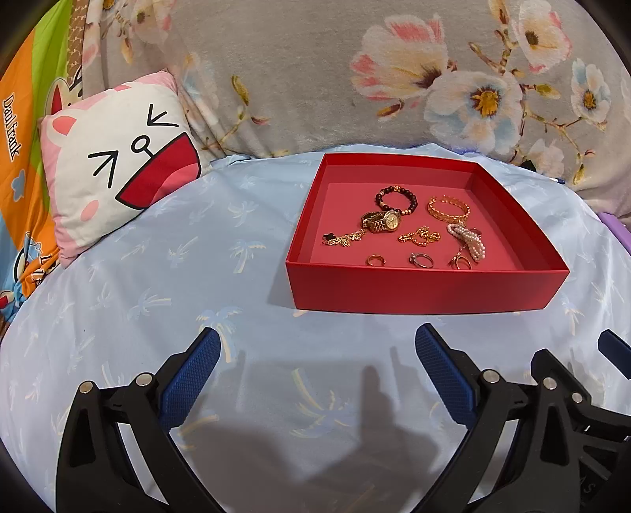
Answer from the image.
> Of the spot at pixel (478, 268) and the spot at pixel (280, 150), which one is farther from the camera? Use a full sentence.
Between the spot at pixel (280, 150) and the spot at pixel (478, 268), the object deeper in the scene is the spot at pixel (280, 150).
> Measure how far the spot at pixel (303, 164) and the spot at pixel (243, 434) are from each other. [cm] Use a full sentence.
Measured in 3D, the distance from the spot at pixel (303, 164) to the spot at pixel (243, 434) is 39.8 cm.
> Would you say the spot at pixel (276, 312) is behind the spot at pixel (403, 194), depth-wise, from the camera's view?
No.
